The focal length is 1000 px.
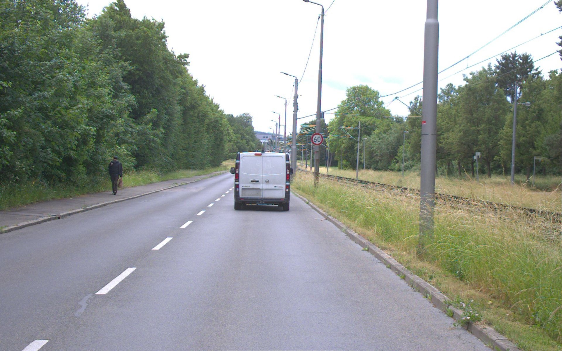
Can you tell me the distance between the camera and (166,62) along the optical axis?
76.8 m

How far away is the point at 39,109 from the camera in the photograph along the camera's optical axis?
29907 millimetres

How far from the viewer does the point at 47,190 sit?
1272 inches

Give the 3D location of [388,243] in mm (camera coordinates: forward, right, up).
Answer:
(17516, 1917, -1249)

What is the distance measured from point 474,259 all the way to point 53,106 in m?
19.6

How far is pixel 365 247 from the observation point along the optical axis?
18186 millimetres

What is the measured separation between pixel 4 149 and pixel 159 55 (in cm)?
4828

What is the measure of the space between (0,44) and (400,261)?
17.8m

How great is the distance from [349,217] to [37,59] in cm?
1122

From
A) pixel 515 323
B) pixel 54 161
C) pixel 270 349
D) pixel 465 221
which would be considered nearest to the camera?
pixel 270 349

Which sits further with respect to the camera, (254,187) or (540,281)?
(254,187)

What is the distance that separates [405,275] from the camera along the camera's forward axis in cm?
1372

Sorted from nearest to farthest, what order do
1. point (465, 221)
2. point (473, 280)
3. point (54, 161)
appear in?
point (465, 221), point (473, 280), point (54, 161)

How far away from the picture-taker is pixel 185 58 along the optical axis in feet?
260

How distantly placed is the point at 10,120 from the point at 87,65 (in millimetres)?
10866

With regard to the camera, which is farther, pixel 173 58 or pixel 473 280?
pixel 173 58

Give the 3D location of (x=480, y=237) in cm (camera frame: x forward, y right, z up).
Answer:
(1193, 240, -77)

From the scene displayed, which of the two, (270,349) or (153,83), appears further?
(153,83)

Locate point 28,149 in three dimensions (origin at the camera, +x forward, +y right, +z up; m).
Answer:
(30.57, -7.64, 0.68)

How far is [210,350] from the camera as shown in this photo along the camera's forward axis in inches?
315

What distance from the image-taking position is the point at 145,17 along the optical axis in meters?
75.3

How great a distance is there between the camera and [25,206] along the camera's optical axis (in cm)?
2877

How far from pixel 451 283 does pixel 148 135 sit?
56.1 metres
